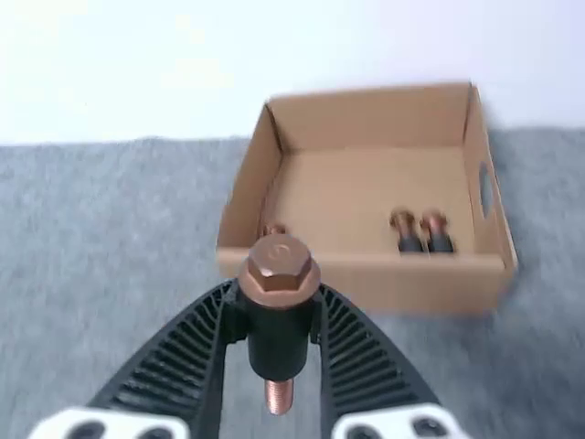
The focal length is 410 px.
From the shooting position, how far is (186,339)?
9.7 cm

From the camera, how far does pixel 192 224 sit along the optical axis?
1.314 ft

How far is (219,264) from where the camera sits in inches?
11.33

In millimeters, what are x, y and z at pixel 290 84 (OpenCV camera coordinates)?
(-11, -137, 418)

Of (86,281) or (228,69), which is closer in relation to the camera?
(86,281)

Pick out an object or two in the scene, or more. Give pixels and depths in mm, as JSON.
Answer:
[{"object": "box", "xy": [365, 274], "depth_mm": 267}]

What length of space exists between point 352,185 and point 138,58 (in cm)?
25.5

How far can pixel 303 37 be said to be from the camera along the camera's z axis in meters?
0.380

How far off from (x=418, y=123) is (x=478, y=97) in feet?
0.198

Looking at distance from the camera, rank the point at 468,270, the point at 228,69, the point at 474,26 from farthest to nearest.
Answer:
the point at 228,69, the point at 474,26, the point at 468,270

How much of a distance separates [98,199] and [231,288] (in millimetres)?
385

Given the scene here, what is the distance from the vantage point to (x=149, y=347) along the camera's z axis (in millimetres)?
93

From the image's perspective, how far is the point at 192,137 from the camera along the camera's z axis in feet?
1.617

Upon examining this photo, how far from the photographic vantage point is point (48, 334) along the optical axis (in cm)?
34.8

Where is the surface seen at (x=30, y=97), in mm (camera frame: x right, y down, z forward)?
(-319, -144, 487)

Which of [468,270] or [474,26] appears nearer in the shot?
[468,270]

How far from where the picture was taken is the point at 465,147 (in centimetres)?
38.3

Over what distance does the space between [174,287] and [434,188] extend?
24.7 cm
